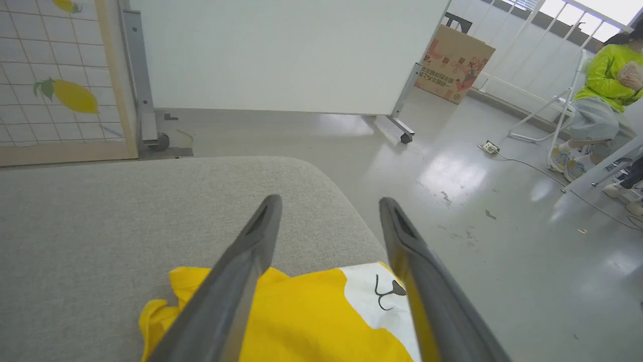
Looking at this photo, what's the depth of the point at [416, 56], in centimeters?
roughly 117.6 cm
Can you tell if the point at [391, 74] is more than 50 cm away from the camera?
yes
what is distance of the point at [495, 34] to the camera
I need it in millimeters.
roughly 2464 mm
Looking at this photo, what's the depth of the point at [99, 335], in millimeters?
roughly 162 mm
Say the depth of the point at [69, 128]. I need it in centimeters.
roughly 61.1 cm
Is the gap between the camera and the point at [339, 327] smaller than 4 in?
no
